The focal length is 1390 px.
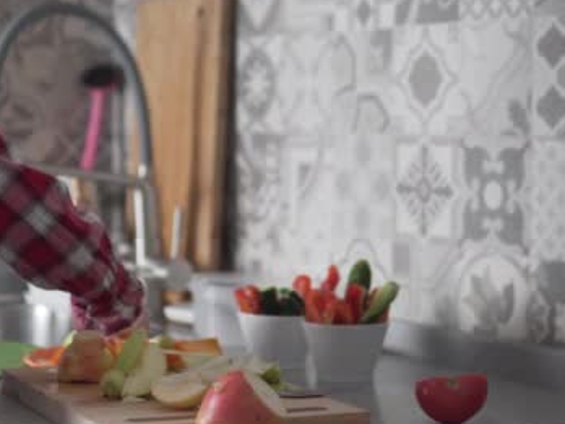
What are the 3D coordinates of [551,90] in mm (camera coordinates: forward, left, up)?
(1601, -304, 138)

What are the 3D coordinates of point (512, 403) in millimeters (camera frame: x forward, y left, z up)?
(1499, -244, -204)

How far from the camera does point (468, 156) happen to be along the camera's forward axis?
1721 mm

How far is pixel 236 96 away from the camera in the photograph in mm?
2217

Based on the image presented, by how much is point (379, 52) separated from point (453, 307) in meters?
0.36

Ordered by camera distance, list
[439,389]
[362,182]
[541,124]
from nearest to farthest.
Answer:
1. [439,389]
2. [541,124]
3. [362,182]

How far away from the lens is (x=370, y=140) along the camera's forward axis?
1.89 m

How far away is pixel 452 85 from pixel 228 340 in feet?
1.76

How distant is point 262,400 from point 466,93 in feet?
2.14

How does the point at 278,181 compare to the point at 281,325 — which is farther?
the point at 278,181

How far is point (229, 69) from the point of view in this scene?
7.31 feet

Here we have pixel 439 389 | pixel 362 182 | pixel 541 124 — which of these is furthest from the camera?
pixel 362 182

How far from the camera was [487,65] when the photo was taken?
5.54 ft

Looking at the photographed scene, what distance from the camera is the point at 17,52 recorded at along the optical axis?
8.14 feet

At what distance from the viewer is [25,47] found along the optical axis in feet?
8.18

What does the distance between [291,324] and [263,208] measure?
50 centimetres

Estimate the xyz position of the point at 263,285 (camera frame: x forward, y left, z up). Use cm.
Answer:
(208, 3, -11)

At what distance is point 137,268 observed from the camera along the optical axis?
2115 millimetres

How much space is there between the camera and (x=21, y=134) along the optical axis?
2.49m

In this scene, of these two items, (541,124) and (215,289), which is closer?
(541,124)

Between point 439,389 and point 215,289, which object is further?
point 215,289

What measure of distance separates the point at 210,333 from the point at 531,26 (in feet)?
2.37

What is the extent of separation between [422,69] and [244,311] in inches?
15.4
